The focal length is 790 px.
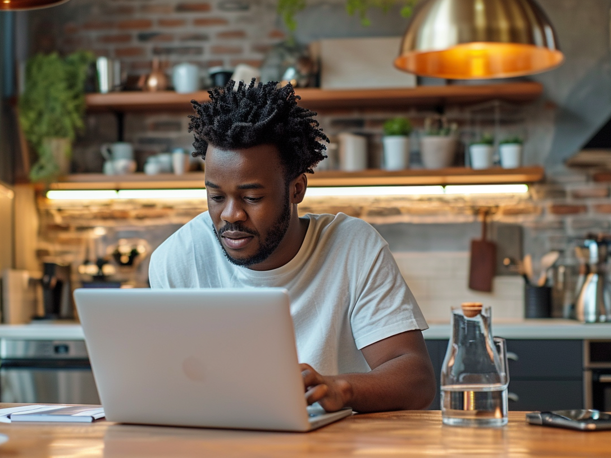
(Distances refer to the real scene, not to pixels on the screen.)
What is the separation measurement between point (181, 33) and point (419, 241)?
1525 mm

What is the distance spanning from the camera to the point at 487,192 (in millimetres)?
3684

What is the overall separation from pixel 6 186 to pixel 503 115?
2.27m

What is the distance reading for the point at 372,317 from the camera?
162 cm

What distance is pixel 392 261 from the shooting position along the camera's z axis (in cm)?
171

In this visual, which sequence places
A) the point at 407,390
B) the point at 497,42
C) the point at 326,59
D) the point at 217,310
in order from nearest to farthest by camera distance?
the point at 217,310 < the point at 407,390 < the point at 497,42 < the point at 326,59

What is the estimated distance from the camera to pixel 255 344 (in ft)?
3.66

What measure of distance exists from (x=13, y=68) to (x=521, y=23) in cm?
244

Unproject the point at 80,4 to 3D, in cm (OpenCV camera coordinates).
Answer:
(-110, -110, 386)

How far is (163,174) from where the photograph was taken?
3.56 m

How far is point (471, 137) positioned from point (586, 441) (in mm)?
2742

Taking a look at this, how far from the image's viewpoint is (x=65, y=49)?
385cm

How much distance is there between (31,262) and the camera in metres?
3.71

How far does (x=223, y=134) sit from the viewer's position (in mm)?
1640

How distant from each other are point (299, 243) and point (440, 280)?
2.04 metres

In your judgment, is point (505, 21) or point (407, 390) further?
point (505, 21)

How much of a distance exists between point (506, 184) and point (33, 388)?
87.2 inches

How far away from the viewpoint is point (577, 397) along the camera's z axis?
9.94 ft

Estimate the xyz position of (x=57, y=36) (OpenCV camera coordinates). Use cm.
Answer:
(-121, -94, 385)

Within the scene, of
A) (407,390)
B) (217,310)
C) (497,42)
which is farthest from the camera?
(497,42)

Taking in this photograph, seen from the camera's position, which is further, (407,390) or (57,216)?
(57,216)

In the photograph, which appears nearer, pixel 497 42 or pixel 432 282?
pixel 497 42

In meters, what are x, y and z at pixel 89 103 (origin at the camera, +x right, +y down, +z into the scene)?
(-0.98, -0.57, 3.59)
